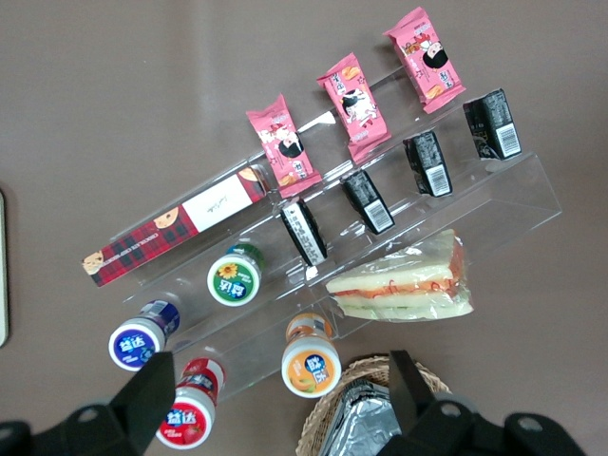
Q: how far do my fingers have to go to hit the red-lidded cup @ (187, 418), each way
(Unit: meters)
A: Left by 0.103 m, then down by 0.146 m, then forward by 0.165 m.
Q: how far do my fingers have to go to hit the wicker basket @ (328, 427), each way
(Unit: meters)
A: Right by 0.037 m, then down by 0.279 m, then forward by 0.336 m.
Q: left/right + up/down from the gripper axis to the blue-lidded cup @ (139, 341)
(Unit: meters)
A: Left by 0.173 m, then down by 0.098 m.
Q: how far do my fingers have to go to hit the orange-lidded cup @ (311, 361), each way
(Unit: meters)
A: Right by 0.011 m, then down by 0.091 m, then forward by 0.169 m.
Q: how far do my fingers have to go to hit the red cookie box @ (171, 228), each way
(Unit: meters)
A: Left by 0.154 m, then up by 0.017 m, then forward by 0.283 m.
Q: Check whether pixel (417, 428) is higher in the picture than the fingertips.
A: Nope.
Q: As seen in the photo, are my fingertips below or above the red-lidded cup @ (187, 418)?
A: Above.
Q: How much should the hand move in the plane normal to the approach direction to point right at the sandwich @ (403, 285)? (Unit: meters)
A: Right by 0.095 m, then down by 0.021 m.
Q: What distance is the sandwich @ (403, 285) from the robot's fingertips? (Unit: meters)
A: Around 0.203 m.
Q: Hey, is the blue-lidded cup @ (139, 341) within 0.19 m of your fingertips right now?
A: Nope.
